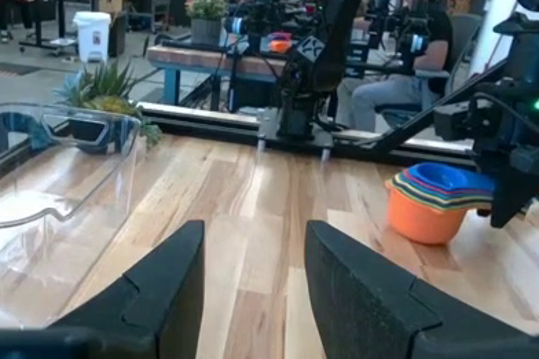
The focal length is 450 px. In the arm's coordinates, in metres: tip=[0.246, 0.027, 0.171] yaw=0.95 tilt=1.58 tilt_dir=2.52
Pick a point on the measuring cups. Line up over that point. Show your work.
Measuring cups: pixel (444, 197)
Where the gripper would land: below the image
Gap right in the image ≈ 0.242 m
Gap up in the image ≈ 0.348 m
Image right, in the arm's axes = (cos(yaw), sin(yaw)) = (cos(0.95), sin(0.95)) = (0.582, 0.813)
Image up, in the arm's axes = (-sin(yaw), cos(yaw)) = (-0.813, 0.582)
Move = gap right × image right + gap up × image up = 0.242 × (0.582, 0.813) + 0.348 × (-0.813, 0.582) = (-0.142, 0.399) m
Target = tip + move = (0.246, 0.027) + (-0.142, 0.399) = (0.104, 0.426) m
Length of the move = √((-0.142)² + 0.399²) = 0.424 m
Lined up to begin with (within 0.02 m)? 0.424 ≥ 0.02, so no
